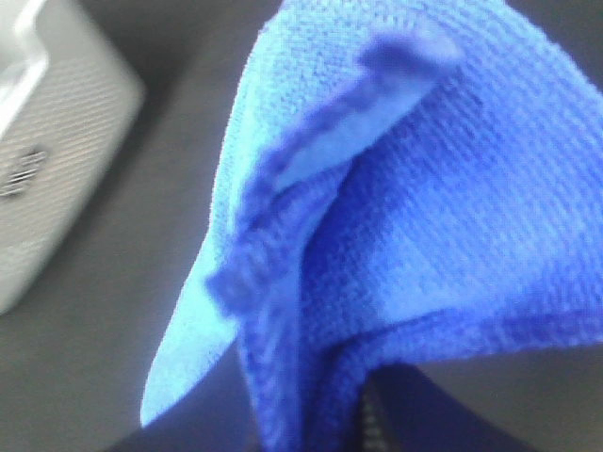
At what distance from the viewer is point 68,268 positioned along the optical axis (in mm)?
544

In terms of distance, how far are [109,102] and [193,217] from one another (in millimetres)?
158

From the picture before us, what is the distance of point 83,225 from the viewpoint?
562mm

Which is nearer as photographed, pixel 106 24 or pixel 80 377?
pixel 80 377

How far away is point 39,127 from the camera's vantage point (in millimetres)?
456

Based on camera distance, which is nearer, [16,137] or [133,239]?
[16,137]

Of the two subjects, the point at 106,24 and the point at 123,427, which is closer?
the point at 123,427

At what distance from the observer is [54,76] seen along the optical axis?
448 mm

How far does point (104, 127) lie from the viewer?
0.54 m

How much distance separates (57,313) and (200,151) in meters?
0.24

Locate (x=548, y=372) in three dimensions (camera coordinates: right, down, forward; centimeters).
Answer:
(22.0, 14.5, 42.5)

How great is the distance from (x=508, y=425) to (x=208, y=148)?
1.373 feet

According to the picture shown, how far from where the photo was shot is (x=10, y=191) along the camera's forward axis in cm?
45.9

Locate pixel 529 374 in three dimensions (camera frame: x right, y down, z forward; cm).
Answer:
(20.4, 14.7, 42.6)

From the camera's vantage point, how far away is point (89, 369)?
49.7 cm

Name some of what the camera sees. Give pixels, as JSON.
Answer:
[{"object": "folded towel", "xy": [406, 216]}]

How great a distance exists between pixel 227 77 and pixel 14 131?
0.25 m

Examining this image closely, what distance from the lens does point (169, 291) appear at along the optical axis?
515mm
